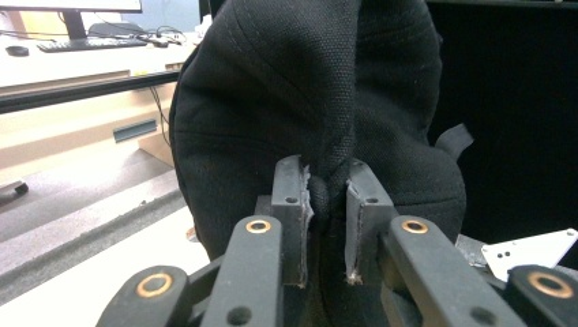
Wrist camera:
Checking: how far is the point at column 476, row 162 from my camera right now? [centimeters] Around 107 cm.
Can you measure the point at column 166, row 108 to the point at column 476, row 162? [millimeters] I get 1350 mm.
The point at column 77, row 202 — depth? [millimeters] Around 1405 mm.
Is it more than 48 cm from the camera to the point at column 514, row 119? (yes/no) Yes.
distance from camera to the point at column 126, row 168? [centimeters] Depth: 169 cm.
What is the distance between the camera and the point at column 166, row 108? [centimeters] Roughly 143 cm from the viewpoint.
